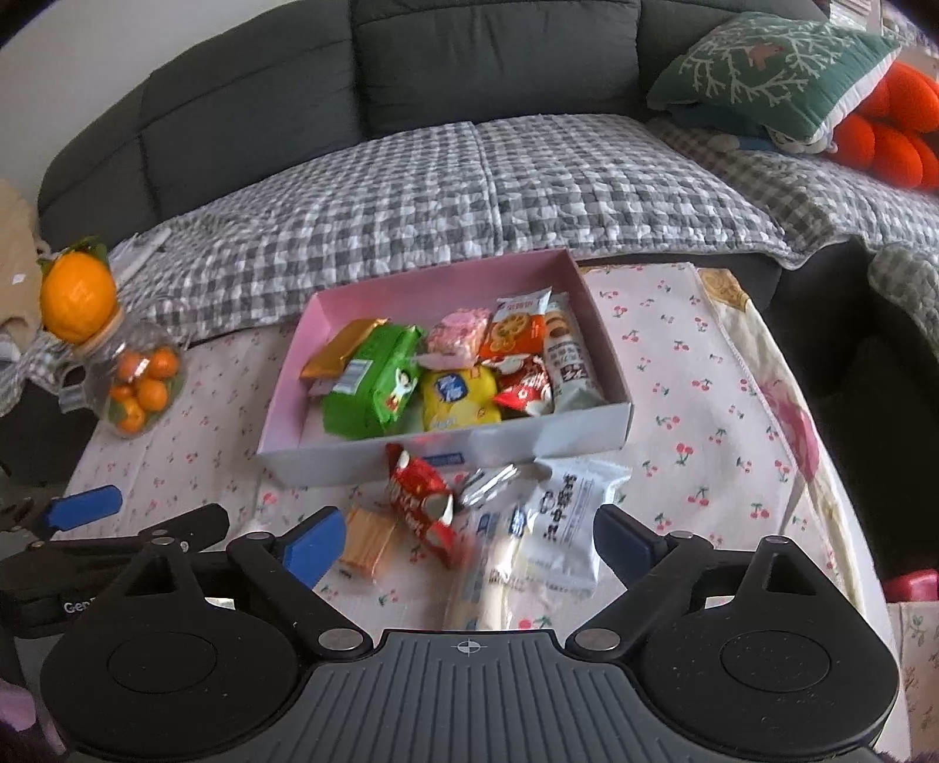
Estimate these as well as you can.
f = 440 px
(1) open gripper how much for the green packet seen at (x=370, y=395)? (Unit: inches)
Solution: 2.1 inches
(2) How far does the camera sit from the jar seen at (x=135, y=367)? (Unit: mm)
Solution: 379 millimetres
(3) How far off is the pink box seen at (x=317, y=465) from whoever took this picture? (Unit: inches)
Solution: 11.1 inches
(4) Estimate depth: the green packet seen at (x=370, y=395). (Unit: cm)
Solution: 29.4 centimetres
